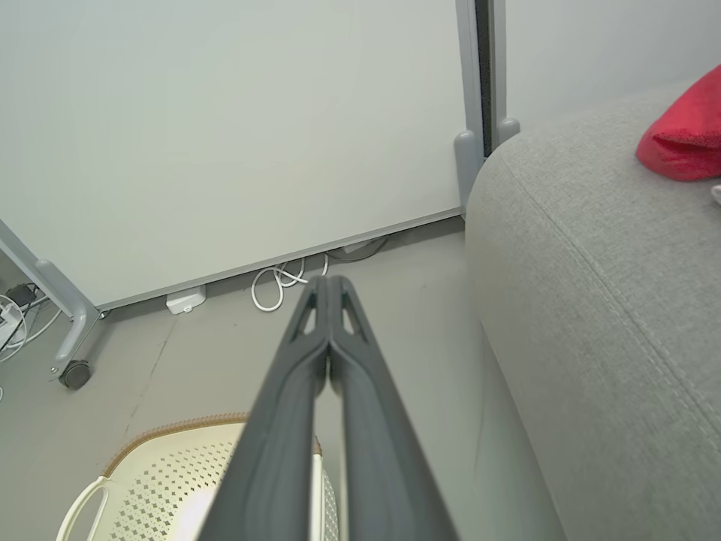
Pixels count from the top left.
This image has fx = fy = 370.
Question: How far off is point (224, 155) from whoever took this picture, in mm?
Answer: It's about 673 mm away.

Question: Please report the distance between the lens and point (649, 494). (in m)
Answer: 0.193 m.

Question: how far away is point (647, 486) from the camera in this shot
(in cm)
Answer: I'd say 19.5 cm.

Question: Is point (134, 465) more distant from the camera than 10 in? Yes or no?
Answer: yes

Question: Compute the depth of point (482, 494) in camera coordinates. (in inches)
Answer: 18.4 in, roughly.

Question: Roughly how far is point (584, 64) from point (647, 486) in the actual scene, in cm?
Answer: Just about 68.9 cm.

